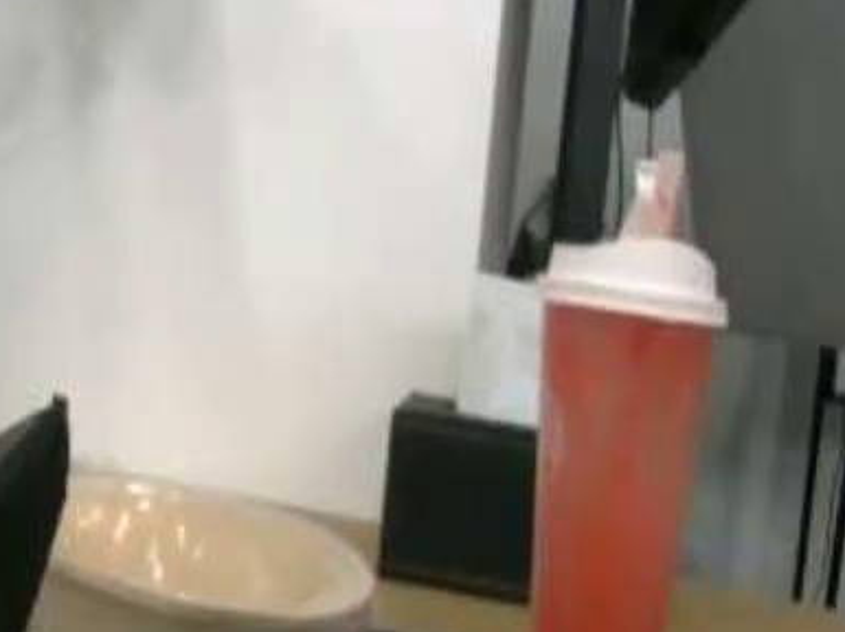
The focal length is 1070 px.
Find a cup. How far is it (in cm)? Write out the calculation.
Location: (617, 536)
Endpoints: (536, 474), (690, 479)
Size in pixels = √((690 − 536)² + (479 − 474)²) = 154 px
Physical size ≈ 6.8 cm
Depth = focal length × physical size ÷ size in pixels = 1070 × 6.8 ÷ 154 = 47.2 cm
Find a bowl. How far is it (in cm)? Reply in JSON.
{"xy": [187, 608], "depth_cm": 42.4}
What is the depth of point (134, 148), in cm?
95.0
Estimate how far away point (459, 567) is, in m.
0.783
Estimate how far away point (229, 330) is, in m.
0.951
